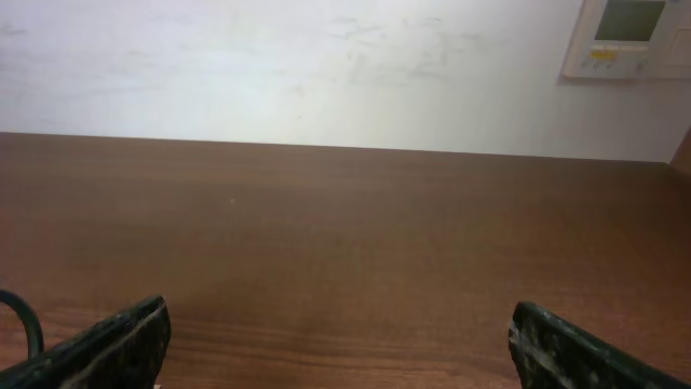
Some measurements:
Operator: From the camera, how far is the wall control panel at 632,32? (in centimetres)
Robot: 50.6 centimetres.
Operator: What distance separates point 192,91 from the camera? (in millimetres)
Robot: 587 millimetres.
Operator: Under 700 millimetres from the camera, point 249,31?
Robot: Yes.
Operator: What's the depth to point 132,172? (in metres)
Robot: 0.522 metres.
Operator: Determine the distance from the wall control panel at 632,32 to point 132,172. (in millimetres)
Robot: 764 millimetres.
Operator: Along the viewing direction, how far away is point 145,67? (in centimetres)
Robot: 57.1 centimetres.
